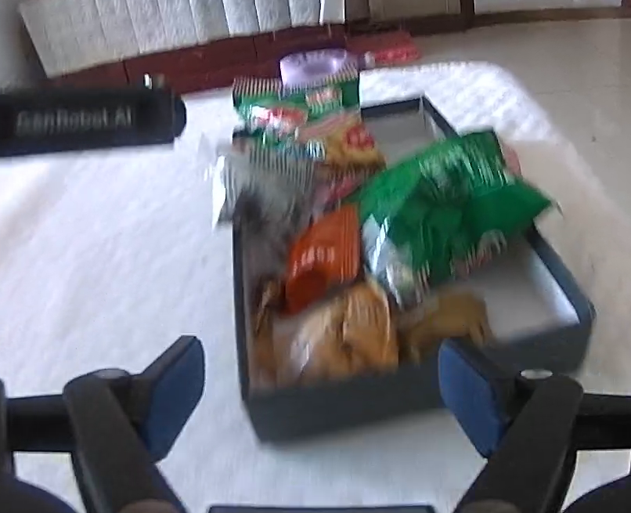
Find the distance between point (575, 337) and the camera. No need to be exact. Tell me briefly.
The z-distance from the camera to point (575, 337) is 248 mm.

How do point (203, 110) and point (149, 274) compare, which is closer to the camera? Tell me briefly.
Of the two, point (203, 110) and point (149, 274), the one nearest the camera is point (149, 274).

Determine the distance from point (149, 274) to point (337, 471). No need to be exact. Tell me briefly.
The real-world distance between point (149, 274) and point (337, 471) is approximately 221 mm.

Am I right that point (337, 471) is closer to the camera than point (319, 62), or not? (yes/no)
Yes.

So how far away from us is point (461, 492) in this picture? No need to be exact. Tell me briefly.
Point (461, 492) sits 231 mm from the camera.

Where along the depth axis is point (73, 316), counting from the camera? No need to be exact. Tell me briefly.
From where the picture was taken, point (73, 316) is about 381 mm away.

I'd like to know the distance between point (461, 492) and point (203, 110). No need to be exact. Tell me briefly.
The vector from point (461, 492) to point (203, 110) has a length of 548 mm.

